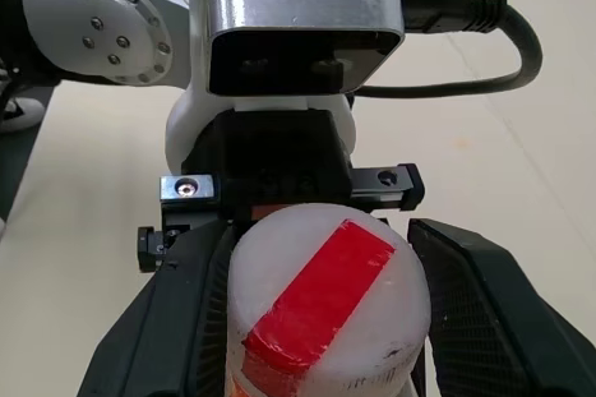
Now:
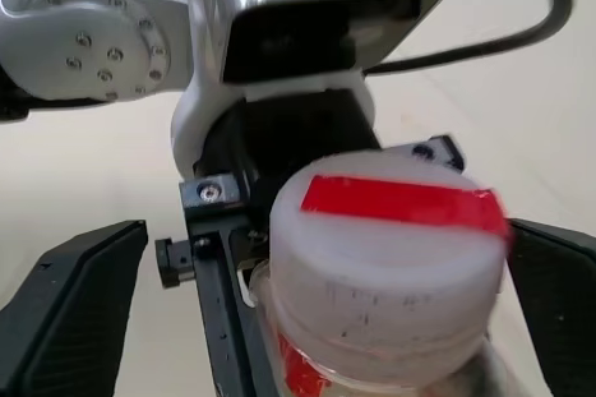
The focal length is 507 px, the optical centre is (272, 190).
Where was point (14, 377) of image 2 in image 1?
on the gripper
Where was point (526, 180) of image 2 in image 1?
[560, 234]
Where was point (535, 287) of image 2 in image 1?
on the gripper
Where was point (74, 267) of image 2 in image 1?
on the gripper
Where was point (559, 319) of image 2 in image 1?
on the gripper
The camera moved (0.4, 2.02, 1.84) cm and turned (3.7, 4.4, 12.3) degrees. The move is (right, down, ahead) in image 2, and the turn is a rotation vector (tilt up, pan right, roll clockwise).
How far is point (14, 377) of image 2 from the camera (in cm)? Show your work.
In image 1: it moves with the camera, so can't triangulate
Depth by eye ~ 5.6 cm
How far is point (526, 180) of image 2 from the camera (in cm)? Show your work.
In image 1: (560, 234)
Lens distortion: small
Corrected for the turn = (560, 234) rotated by (-3.7, -4.4, -12.3) degrees = (518, 208)
Parallax in y = 208 - 180 = 28 px
Pixels from centre = 208 - 190 = 18 px
Depth = (focal length * move down - pixels from centre * move ahead) / parallax = (507 * 2.02 - 18 * 1.84) / 28 = (1024.14 - 33.12) / 28 = 991.02 / 28 = 35.4 cm
